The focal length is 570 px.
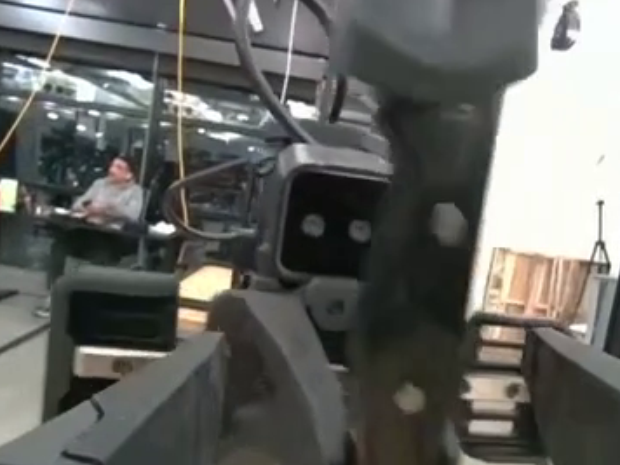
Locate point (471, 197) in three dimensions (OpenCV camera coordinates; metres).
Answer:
(0.027, -0.006, 0.093)

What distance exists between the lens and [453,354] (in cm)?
9.9

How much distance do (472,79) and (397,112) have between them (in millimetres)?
12

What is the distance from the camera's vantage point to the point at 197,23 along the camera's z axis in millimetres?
4691

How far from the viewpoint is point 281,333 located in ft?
0.494

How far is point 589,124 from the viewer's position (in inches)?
178.07

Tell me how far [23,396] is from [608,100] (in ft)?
14.955

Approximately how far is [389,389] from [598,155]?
502.1 cm

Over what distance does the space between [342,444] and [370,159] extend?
0.124 m

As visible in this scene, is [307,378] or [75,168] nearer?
[307,378]

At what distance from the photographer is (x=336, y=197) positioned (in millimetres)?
209

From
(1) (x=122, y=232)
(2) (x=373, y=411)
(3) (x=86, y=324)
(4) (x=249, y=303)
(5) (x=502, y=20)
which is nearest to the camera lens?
(5) (x=502, y=20)

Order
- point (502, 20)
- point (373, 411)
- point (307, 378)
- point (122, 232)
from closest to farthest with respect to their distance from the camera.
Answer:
point (502, 20) < point (373, 411) < point (307, 378) < point (122, 232)

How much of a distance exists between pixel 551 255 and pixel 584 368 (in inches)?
198.23

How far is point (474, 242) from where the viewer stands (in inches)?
3.71

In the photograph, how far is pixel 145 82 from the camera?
4713 millimetres

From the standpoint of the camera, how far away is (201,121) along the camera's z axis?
4.720 metres

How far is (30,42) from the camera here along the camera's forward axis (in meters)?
4.706

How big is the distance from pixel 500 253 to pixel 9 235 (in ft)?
13.371

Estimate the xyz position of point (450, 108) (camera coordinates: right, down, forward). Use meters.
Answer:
(0.022, -0.019, 0.089)

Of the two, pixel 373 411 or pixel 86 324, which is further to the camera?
pixel 86 324

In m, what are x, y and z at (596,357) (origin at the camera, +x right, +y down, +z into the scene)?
(0.047, 0.020, 0.089)
